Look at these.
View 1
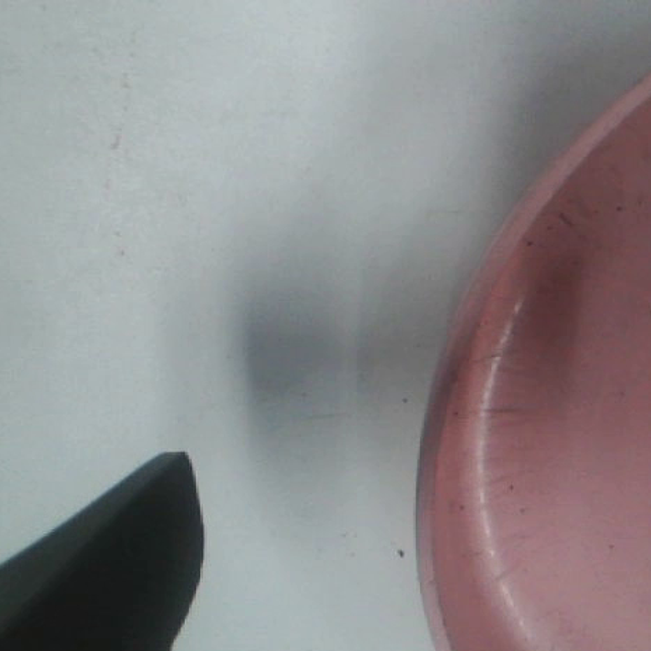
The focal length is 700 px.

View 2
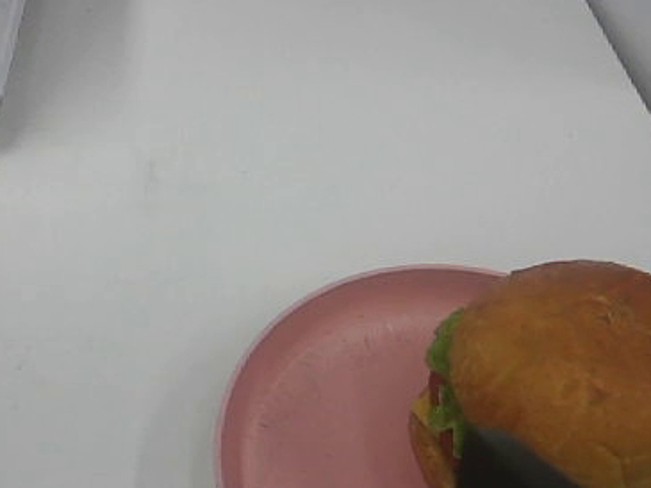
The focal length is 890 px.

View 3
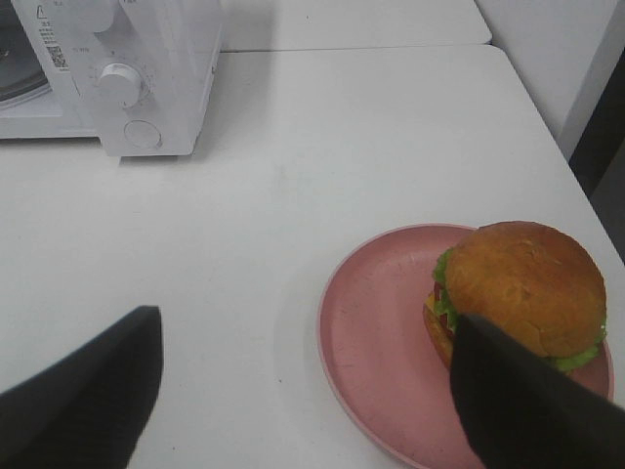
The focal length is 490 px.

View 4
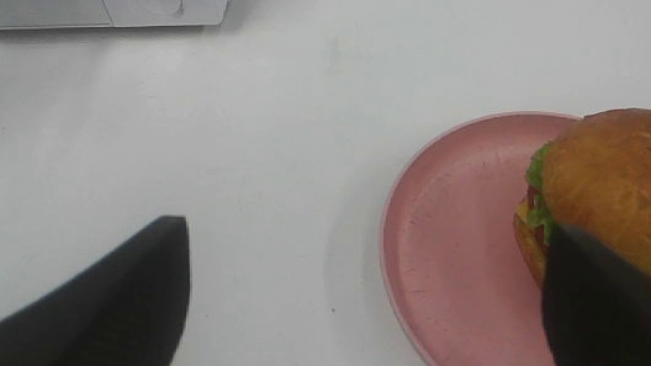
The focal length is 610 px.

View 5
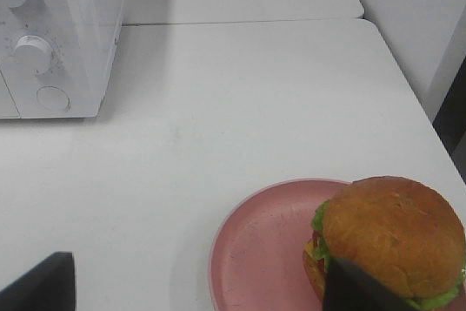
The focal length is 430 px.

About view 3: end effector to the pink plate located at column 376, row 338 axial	0.220 metres.
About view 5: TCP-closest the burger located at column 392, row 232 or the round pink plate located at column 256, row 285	The burger.
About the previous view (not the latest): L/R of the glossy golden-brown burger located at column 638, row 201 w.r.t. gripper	Right.
